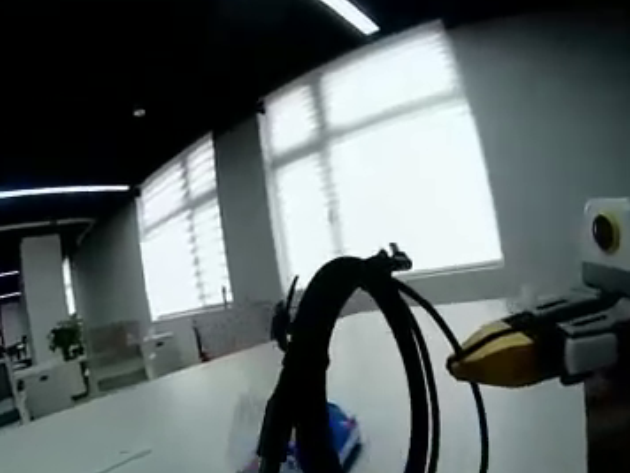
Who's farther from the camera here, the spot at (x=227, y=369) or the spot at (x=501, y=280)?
Farther: the spot at (x=501, y=280)

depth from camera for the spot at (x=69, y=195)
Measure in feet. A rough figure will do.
15 ft, roughly.

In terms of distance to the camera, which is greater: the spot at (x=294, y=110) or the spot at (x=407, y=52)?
The spot at (x=294, y=110) sits farther back.

